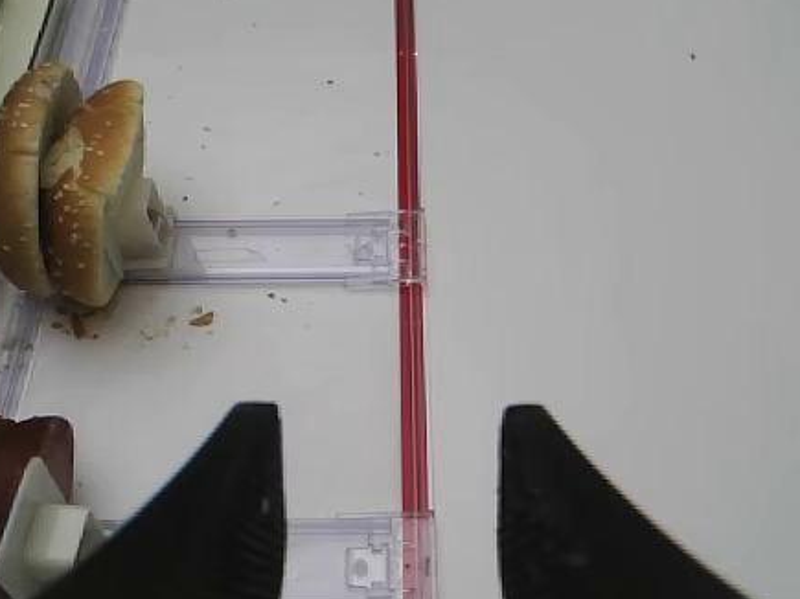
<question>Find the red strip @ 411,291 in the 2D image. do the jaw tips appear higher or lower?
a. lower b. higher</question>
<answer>a. lower</answer>
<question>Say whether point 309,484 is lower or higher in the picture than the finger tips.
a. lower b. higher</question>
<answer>a. lower</answer>
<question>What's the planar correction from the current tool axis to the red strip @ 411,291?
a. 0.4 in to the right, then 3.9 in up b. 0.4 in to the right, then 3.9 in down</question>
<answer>b. 0.4 in to the right, then 3.9 in down</answer>
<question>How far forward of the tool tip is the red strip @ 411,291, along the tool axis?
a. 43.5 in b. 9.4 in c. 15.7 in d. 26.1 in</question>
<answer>b. 9.4 in</answer>
